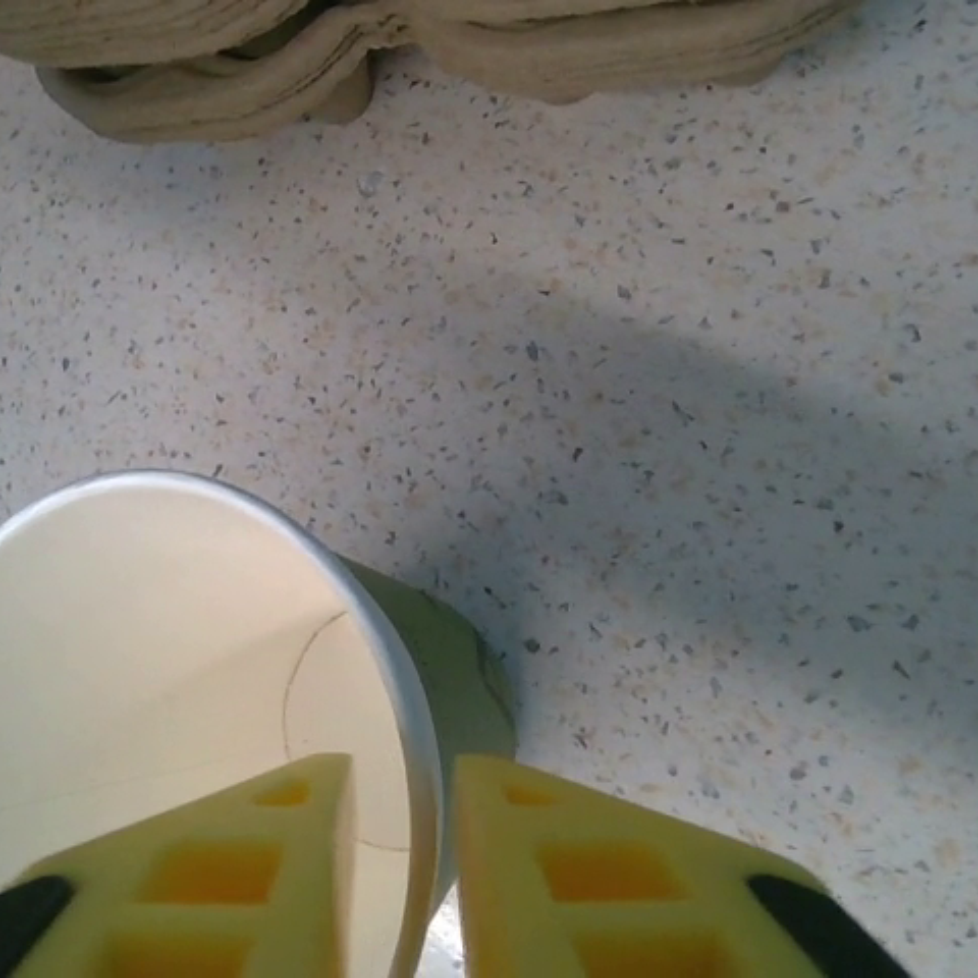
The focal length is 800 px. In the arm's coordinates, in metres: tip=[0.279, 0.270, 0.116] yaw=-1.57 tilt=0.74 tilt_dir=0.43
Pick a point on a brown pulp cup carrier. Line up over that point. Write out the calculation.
Brown pulp cup carrier: pixel (141, 70)
Spot straight below the gripper: (404, 793)
Gap right in the picture: about -0.083 m
Gap up in the picture: about 0.155 m
Picture right, in the arm's axes = (cos(yaw), sin(yaw)) = (cos(-1.57), sin(-1.57)) = (0.001, -1.000)
Picture up, in the arm's axes = (-sin(yaw), cos(yaw)) = (1.000, 0.001)
Move = gap right * picture right + gap up * picture up = -0.083 * (0.001, -1.000) + 0.155 * (1.000, 0.001) = (0.155, 0.083) m
Goal = tip + move = (0.279, 0.270) + (0.155, 0.083) = (0.434, 0.353) m
Length of the move = sqrt(0.155^2 + 0.083^2) = 0.176 m
Already lined up (within 0.02 m)? 0.176 >= 0.02, so no
